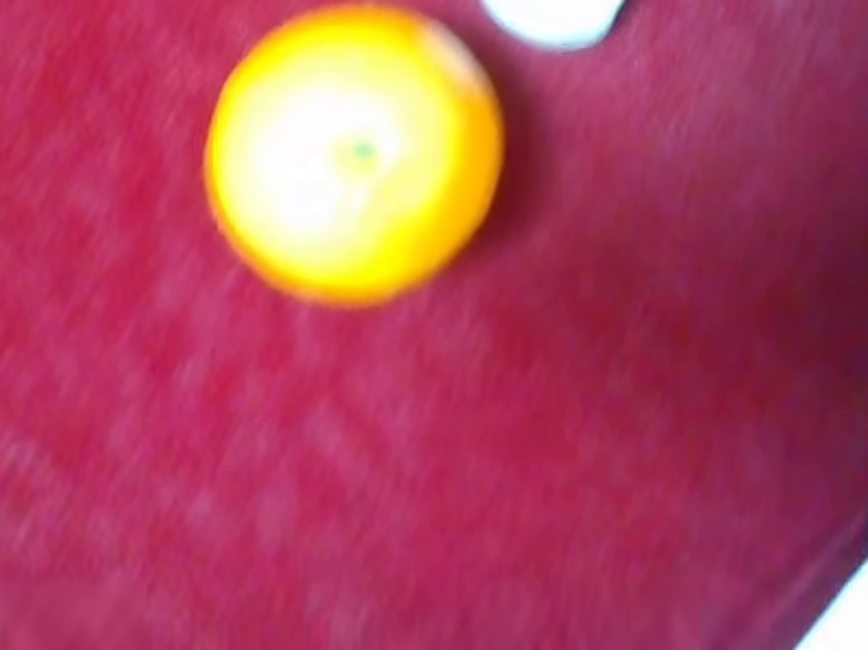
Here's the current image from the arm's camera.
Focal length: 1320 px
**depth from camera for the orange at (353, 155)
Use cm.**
30.3

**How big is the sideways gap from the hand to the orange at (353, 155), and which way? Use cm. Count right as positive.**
+1.1

